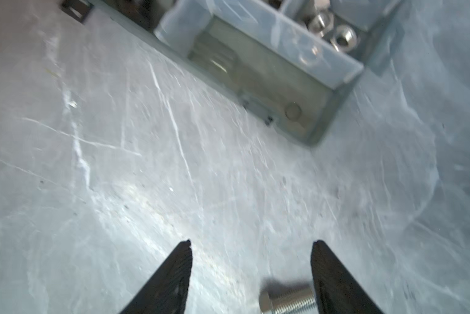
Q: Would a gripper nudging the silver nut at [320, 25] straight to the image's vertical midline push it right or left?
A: Left
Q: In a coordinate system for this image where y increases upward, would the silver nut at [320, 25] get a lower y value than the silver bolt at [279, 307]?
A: No
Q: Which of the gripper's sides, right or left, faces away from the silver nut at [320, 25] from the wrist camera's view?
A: Left
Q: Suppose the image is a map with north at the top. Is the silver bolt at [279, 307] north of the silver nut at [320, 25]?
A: No
